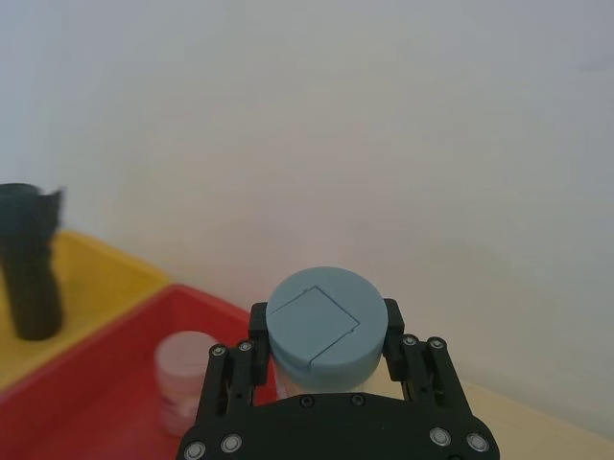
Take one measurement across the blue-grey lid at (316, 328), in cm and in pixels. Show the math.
Physical size ≈ 4.7 cm
Endpoints: (268, 328), (386, 328)
Size in pixels = 386 − 268 = 118 px
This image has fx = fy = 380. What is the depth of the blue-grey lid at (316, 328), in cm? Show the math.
Distance = focal length × physical size / size in pixels = 380 × 4.7 / 118 = 15.1 cm
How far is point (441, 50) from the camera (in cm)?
29.8
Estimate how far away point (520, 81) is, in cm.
28.3
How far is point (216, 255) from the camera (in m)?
0.489
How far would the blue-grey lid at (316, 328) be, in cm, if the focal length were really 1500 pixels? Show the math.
Distance = focal length × physical size / size in pixels = 1500 × 4.7 / 118 = 59.7 cm
